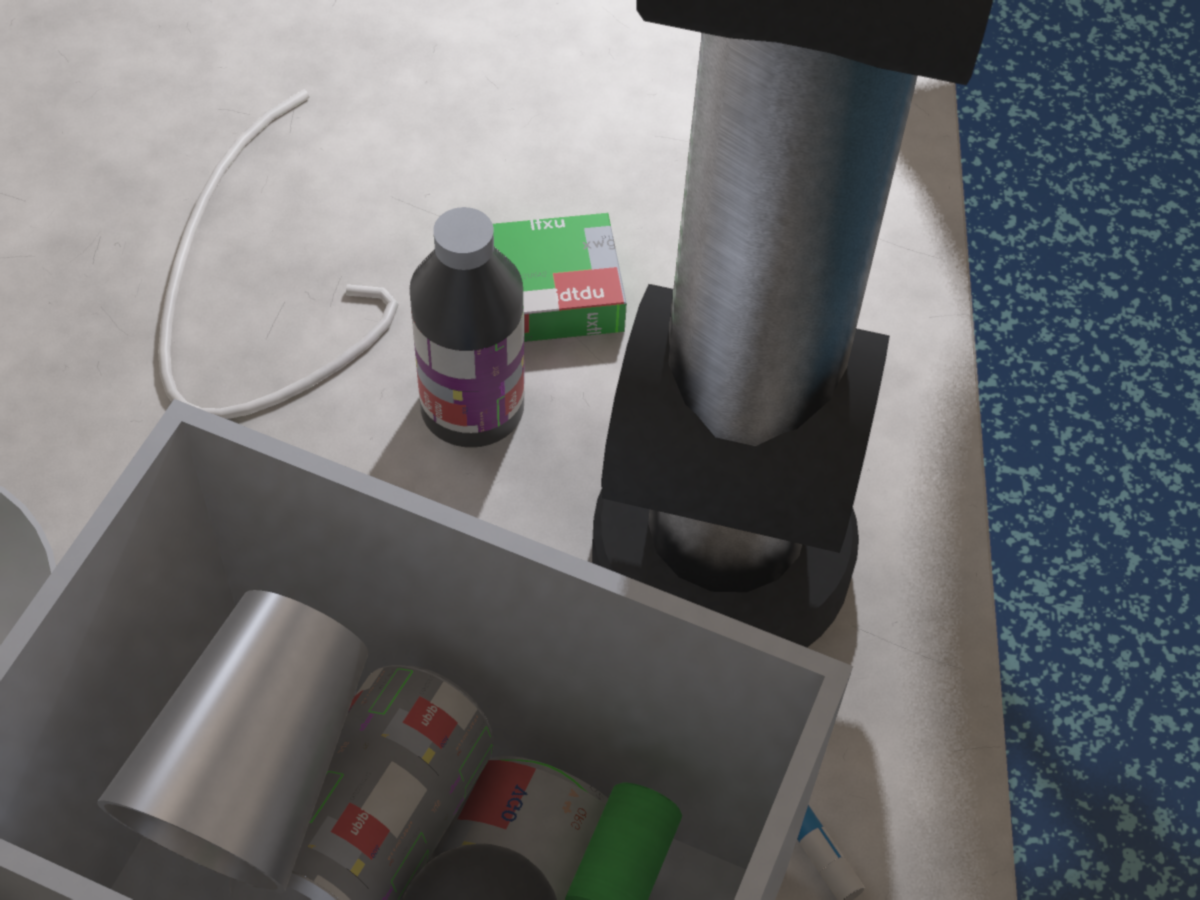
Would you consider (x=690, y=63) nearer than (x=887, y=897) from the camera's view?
No

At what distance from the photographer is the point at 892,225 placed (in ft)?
3.612

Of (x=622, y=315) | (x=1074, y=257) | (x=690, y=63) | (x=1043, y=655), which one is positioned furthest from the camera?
(x=1074, y=257)

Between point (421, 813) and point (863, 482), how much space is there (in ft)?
1.173

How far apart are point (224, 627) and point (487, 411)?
0.976 ft

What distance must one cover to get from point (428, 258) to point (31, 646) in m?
0.316

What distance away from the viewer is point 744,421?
2.592 ft

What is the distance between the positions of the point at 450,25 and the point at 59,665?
61.0cm

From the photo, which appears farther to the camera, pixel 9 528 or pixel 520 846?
pixel 9 528

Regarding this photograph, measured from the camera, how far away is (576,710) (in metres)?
0.803

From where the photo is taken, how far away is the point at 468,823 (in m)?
0.790

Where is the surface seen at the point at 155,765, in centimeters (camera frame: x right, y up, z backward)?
(-16.5, -11.7, -66.4)

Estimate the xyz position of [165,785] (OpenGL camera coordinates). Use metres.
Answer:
(-0.160, -0.123, -0.658)

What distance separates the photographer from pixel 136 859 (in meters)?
0.860

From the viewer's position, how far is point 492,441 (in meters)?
1.000

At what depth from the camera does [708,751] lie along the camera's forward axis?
77.9 cm

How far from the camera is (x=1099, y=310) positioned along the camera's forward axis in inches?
80.58

